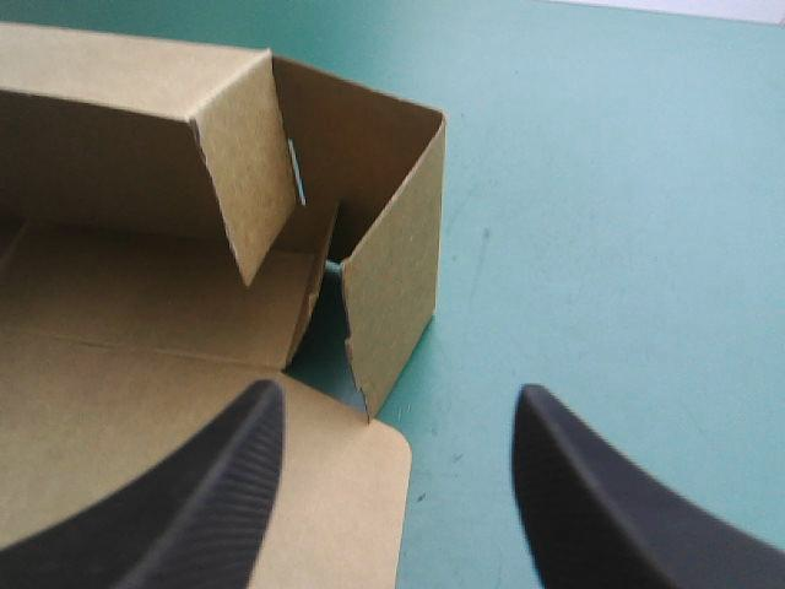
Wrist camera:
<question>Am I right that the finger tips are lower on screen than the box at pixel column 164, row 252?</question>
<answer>Yes.</answer>
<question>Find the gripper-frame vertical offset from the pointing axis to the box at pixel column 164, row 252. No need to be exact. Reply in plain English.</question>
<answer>For the arm to point straight at the box at pixel column 164, row 252, its up/down shift in the end effector's frame is 8 centimetres down.</answer>
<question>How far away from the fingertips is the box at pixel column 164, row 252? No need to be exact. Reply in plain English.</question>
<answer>The gap between the jaw tips and the box at pixel column 164, row 252 is about 40 centimetres.</answer>
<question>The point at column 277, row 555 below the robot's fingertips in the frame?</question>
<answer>Yes.</answer>
